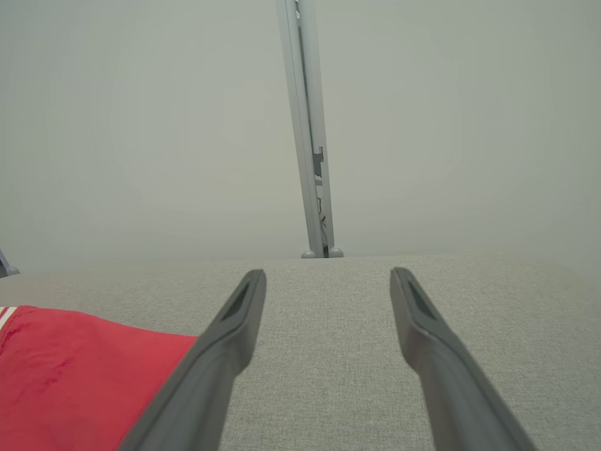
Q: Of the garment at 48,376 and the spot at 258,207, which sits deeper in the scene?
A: spot at 258,207
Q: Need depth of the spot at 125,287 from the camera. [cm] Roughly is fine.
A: 48
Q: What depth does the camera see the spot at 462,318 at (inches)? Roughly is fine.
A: 12
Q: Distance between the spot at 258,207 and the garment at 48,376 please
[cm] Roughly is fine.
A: 57
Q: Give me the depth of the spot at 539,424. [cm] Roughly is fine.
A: 20
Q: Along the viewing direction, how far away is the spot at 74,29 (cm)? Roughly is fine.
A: 71
